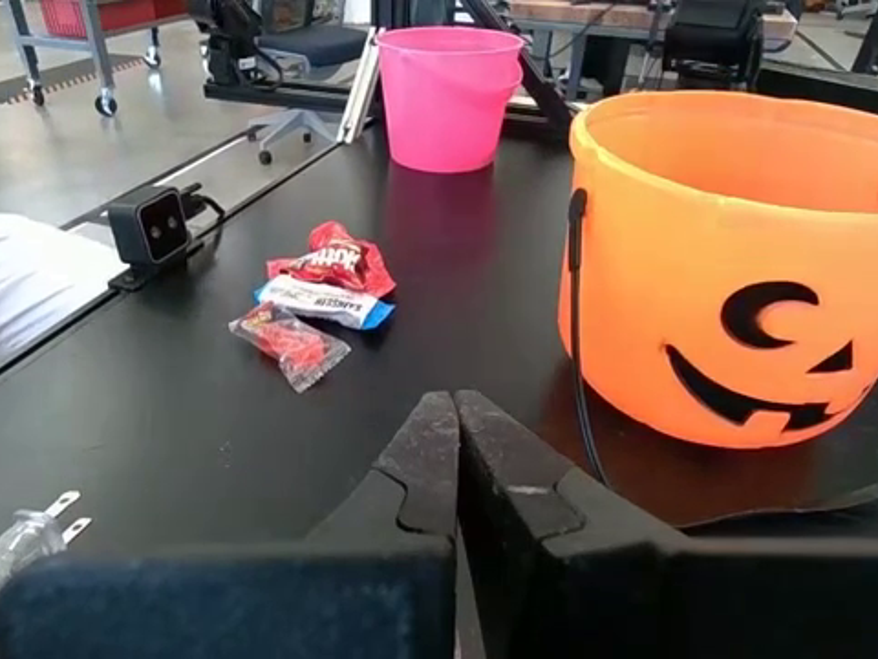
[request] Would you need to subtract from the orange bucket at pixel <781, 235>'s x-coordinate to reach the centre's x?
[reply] yes
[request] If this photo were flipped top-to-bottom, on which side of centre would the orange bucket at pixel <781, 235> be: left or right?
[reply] right
